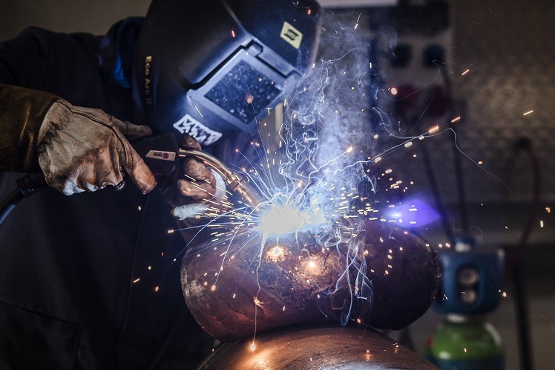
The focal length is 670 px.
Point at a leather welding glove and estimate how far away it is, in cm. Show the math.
Location: (196, 186)
Edge pixels: (194, 224), (198, 142)
Apparent span = sqrt((198 - 194)^2 + (224 - 142)^2) = 82 px
Actual span: about 11.5 cm
Distance from the camera = focal length * actual span / apparent span = 670 * 11.5 / 82 = 94.0 cm
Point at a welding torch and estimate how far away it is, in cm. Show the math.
Location: (168, 164)
Edge pixels: (133, 143), (261, 199)
Apparent span = sqrt((261 - 133)^2 + (199 - 143)^2) = 140 px
Actual span: about 18.9 cm
Distance from the camera = focal length * actual span / apparent span = 670 * 18.9 / 140 = 90.4 cm
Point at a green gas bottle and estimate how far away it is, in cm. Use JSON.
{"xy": [470, 354], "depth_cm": 162.9}
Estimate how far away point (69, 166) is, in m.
0.82
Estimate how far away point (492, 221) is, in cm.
205.4
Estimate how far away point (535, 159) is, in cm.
194.1
